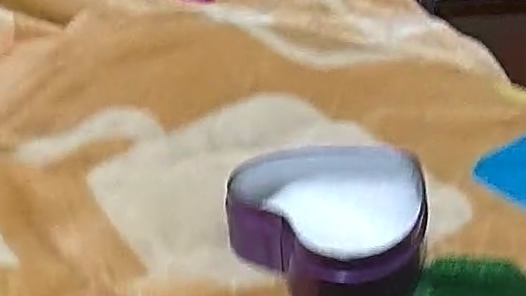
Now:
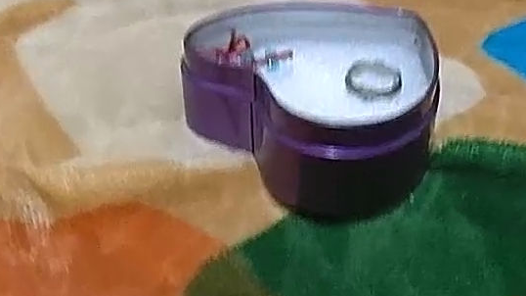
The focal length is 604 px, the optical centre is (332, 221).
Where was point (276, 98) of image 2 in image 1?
[299, 236]
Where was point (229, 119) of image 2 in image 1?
[264, 247]
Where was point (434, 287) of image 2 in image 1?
out of view
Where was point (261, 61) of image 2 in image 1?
[288, 205]
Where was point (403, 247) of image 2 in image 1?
out of view
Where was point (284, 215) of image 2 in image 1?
out of view
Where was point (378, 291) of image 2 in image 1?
out of view
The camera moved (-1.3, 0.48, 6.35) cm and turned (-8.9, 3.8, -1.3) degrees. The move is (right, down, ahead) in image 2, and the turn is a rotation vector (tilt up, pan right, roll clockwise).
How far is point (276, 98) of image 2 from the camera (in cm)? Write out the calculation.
Same point in image 1: (299, 236)
Lens distortion: small
With the camera's turn undone = (299, 236) rotated by (8.9, -3.8, 1.3) degrees = (259, 140)
Disparity in y = 140 − 98 = 42 px
Pixels from centre = 140 − 221 = -81 px
Depth = (focal length × move down − pixels from centre × move ahead) / disparity = (604 × 0.48 − (-81) × 6.35) / 42 = (289.92 − (-514.35)) / 42 = 804.27 / 42 = 19.1 cm
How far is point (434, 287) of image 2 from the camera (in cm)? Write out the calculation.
Same point in image 1: out of view, so can't triangulate
Estimated depth ≈ 18.5 cm
